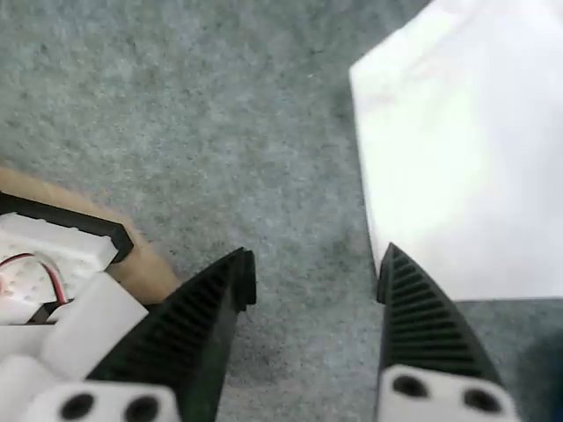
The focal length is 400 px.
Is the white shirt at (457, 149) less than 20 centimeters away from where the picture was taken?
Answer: yes
